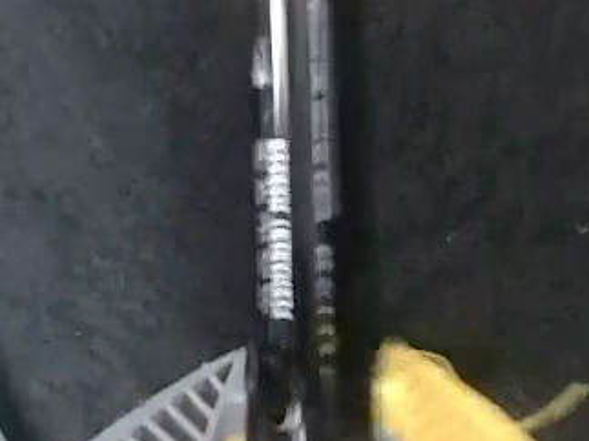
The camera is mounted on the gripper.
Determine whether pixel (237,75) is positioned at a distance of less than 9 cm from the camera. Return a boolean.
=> false
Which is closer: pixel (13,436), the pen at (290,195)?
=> the pen at (290,195)
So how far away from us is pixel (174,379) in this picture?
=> 13.0 cm
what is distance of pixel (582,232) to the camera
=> 11.8 cm
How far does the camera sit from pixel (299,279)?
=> 11.2 cm
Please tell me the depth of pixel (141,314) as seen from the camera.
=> 12.7 cm
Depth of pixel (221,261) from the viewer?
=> 12.4 cm
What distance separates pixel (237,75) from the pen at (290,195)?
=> 2.0 cm
